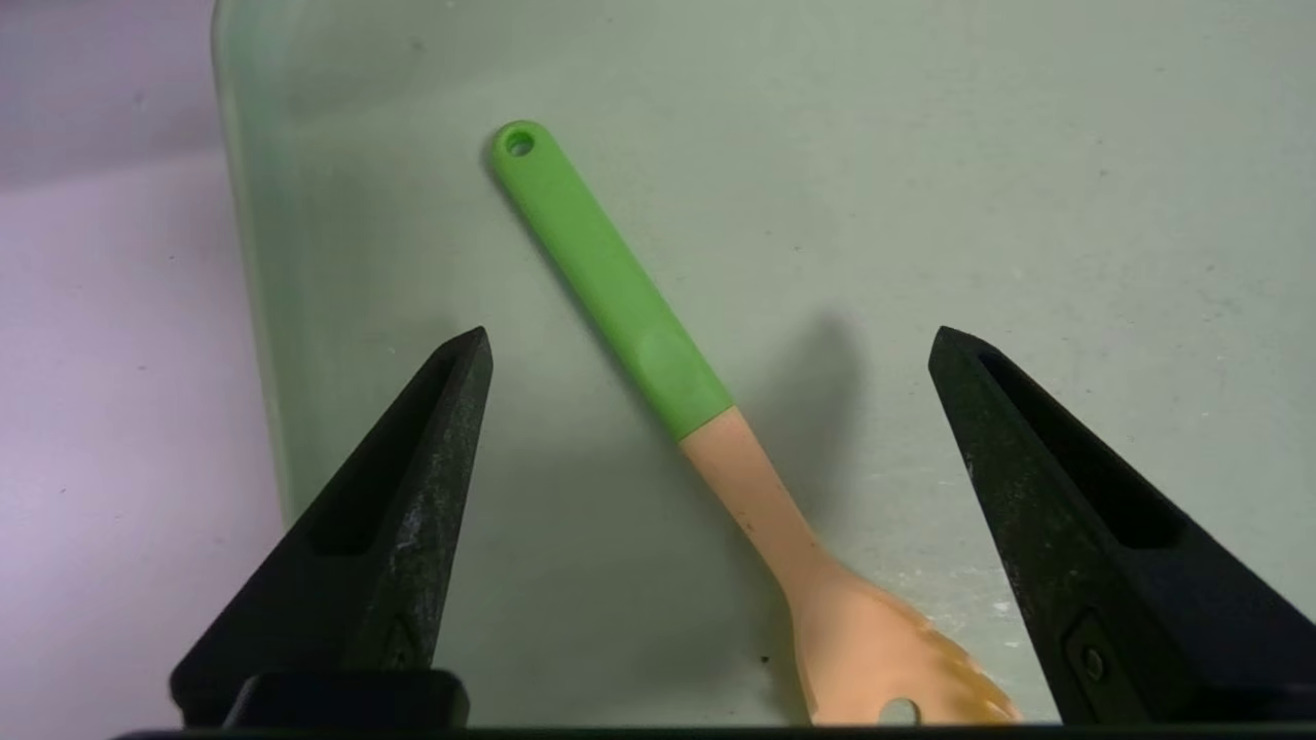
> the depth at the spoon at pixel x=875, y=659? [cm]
About 13.9 centimeters.
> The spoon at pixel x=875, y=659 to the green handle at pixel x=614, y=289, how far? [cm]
About 9.6 centimeters.
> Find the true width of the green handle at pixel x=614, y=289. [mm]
About 15 millimeters.
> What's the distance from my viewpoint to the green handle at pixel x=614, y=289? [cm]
About 14.6 centimeters.
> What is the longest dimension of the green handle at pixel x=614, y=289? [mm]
About 80 millimeters.
